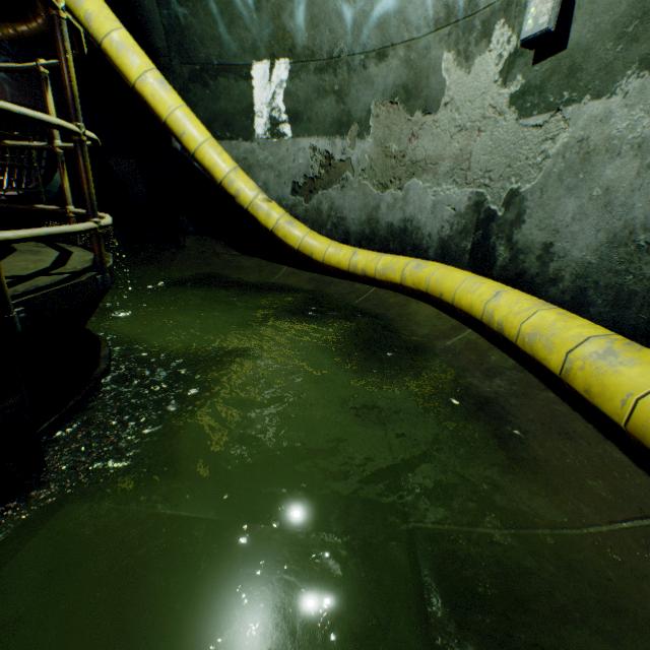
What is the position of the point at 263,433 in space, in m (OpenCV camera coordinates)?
(-0.41, 0.72, 2.16)

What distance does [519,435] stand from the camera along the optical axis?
6.45 ft

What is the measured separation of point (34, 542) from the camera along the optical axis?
141 centimetres

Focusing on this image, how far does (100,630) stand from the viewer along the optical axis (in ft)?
3.76

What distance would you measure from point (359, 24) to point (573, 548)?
5314 mm

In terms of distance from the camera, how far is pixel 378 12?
149 inches

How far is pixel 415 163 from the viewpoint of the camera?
4.05 m

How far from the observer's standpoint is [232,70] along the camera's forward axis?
15.8 feet

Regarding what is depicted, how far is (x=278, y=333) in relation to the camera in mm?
3760

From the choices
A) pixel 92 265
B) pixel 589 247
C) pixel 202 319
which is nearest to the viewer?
pixel 92 265

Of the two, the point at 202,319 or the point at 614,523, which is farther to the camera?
the point at 202,319

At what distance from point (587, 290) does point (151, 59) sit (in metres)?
10.2

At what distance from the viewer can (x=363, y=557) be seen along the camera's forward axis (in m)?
1.45

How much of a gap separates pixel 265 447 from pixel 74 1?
17.6ft

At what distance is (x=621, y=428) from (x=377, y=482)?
4.05 ft

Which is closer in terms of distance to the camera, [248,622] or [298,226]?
[248,622]

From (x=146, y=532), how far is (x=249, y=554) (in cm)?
49

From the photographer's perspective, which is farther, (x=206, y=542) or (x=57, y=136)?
(x=57, y=136)

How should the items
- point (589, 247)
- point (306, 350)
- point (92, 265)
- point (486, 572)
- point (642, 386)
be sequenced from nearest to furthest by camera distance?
1. point (486, 572)
2. point (642, 386)
3. point (92, 265)
4. point (589, 247)
5. point (306, 350)

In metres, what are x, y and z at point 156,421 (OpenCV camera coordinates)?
(-1.13, 0.65, 2.19)

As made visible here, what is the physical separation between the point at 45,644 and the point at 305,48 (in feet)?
19.3

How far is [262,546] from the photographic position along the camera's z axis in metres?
1.46

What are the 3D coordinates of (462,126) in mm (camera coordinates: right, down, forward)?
(1475, -2129, 3484)
